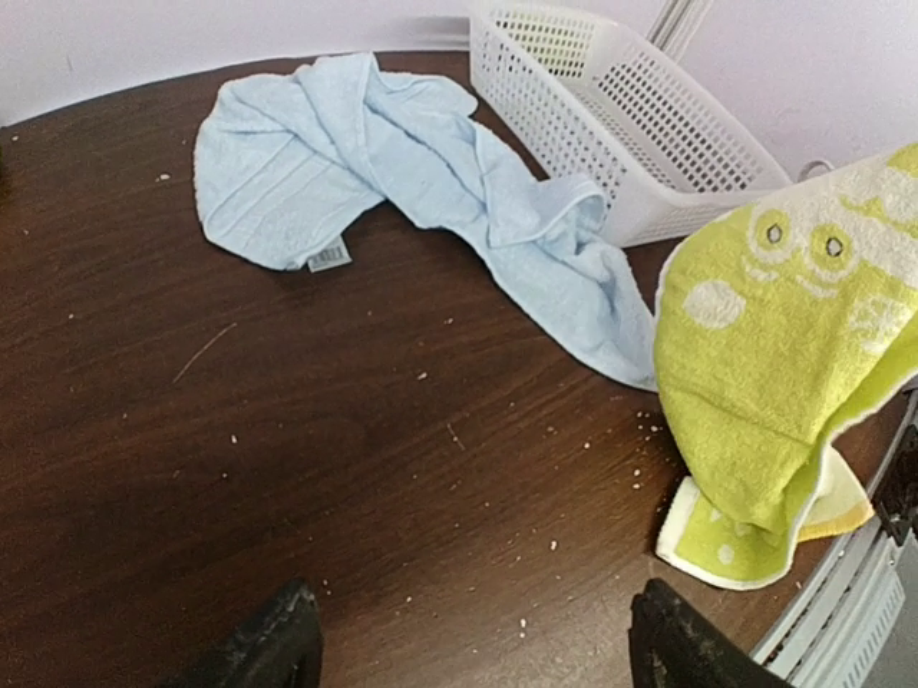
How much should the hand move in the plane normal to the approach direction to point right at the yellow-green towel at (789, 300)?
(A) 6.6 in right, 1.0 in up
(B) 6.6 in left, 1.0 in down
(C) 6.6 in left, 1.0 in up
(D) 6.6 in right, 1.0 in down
(A) 6.6 in right, 1.0 in up
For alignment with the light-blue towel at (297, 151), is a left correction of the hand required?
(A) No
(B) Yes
(B) Yes
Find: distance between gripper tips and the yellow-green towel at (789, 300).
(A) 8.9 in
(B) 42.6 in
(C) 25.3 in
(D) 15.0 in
(A) 8.9 in
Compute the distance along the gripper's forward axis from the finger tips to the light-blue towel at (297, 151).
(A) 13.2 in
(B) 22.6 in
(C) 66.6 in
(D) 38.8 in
(A) 13.2 in
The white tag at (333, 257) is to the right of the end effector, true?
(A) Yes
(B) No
(B) No
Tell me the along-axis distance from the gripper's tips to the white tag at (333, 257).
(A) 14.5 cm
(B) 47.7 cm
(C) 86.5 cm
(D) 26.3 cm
(D) 26.3 cm
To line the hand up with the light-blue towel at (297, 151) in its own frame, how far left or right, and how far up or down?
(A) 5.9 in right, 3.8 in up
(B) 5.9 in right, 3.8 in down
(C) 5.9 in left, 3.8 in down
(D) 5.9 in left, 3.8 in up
(D) 5.9 in left, 3.8 in up
